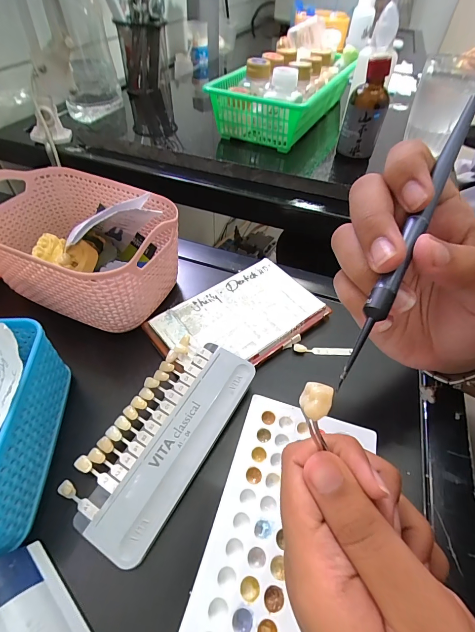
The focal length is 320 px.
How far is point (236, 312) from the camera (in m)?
0.286
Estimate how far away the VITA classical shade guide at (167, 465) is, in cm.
21.9
